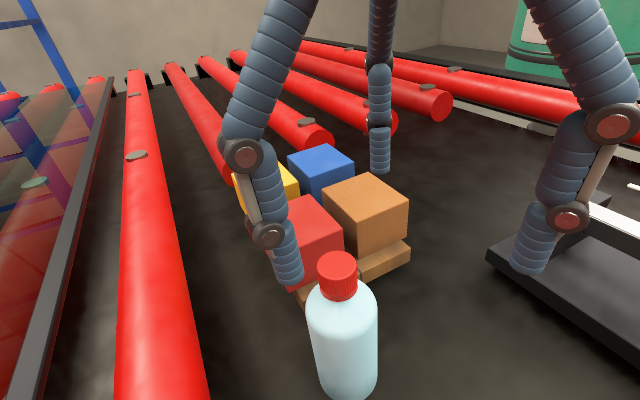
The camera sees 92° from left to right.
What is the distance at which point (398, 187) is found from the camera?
55.4 centimetres

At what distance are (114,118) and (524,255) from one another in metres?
1.283

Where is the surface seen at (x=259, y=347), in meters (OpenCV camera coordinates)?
(-0.065, 0.158, 0.333)

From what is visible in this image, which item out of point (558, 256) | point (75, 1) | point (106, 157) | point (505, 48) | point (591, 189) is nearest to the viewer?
point (591, 189)

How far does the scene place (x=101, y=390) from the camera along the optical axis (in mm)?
313

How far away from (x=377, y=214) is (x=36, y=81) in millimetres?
4681

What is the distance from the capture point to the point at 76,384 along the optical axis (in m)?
0.320

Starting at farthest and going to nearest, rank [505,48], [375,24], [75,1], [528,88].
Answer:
1. [505,48]
2. [75,1]
3. [528,88]
4. [375,24]

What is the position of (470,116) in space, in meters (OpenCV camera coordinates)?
(0.377, -0.209, 0.779)

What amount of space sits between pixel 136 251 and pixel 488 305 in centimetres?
39.3

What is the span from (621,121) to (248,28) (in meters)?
4.805

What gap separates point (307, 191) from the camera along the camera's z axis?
1.514ft

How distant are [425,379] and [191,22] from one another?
4621 millimetres

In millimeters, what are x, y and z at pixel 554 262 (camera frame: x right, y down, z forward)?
(256, 68, 339)

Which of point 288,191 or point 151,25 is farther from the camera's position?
point 151,25

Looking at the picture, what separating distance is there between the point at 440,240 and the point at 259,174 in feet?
1.215

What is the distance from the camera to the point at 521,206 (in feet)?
1.565

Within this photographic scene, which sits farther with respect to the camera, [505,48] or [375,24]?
[505,48]

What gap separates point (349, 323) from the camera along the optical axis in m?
0.218

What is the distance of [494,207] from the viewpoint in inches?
18.96

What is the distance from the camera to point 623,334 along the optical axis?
0.883ft

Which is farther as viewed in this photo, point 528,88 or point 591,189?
point 528,88

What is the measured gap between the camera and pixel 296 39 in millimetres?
109
